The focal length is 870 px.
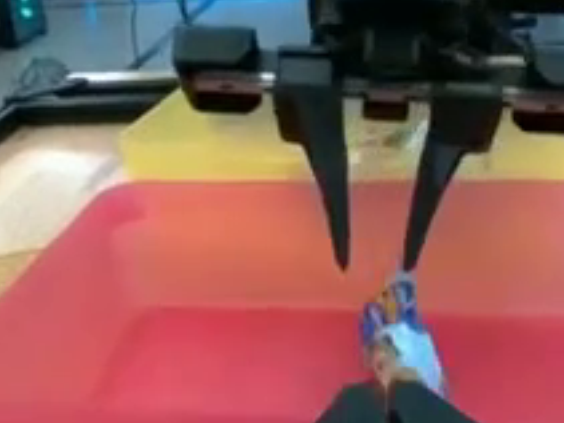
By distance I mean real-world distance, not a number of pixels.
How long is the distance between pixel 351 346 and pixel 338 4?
0.513 feet

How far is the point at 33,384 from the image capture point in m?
0.340

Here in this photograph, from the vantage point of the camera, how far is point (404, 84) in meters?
0.361

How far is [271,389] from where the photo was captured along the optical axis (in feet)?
1.234

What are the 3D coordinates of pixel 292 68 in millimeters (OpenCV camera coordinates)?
(5, -58, 359)

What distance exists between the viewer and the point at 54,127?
0.768 m

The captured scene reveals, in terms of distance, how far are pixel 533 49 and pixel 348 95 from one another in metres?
0.080

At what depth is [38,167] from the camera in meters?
0.680

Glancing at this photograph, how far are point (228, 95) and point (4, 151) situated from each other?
39.6 centimetres

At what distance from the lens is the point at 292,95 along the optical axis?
35.4 centimetres

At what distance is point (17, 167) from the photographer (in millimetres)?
684

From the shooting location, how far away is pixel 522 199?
0.394 metres

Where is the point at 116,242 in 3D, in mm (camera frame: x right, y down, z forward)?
(-81, 15, 427)

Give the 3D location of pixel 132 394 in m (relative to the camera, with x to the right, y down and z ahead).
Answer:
(-0.066, 0.081, 0.380)

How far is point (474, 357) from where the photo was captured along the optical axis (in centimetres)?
38.5

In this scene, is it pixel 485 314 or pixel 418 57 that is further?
pixel 485 314

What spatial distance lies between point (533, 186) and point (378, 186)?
0.233 feet

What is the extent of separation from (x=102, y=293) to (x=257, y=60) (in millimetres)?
132

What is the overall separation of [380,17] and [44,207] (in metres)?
0.335
